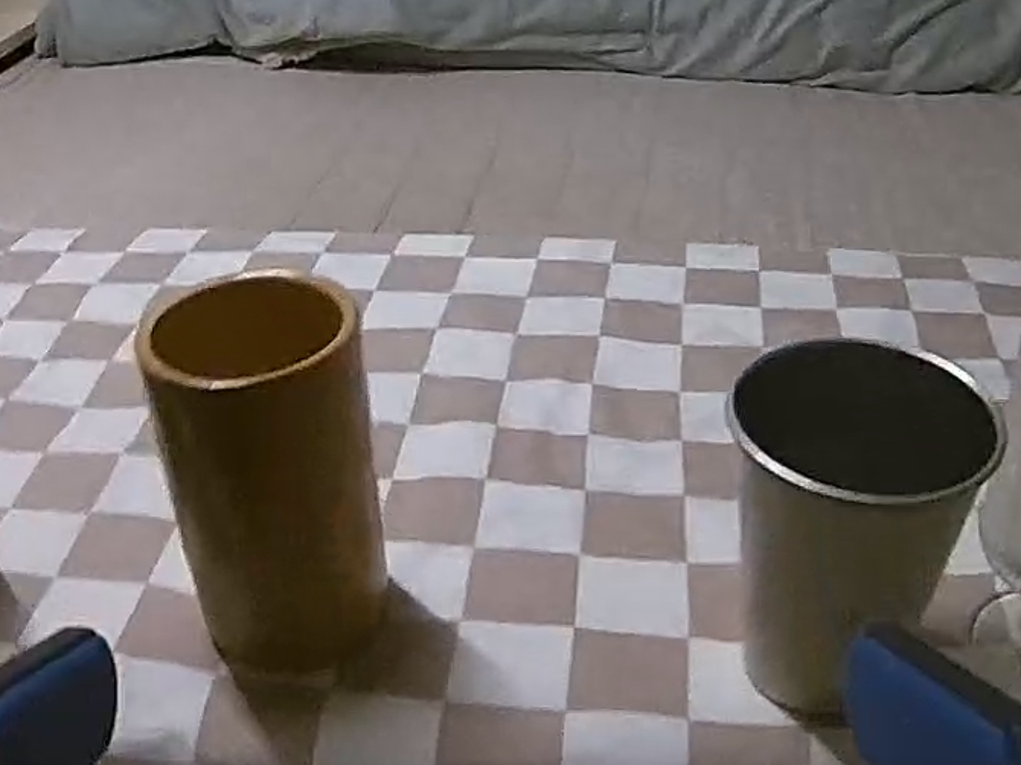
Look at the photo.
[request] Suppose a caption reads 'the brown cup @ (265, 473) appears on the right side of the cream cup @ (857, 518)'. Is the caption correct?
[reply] no
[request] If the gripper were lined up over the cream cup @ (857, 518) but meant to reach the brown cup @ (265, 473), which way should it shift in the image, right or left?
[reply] left
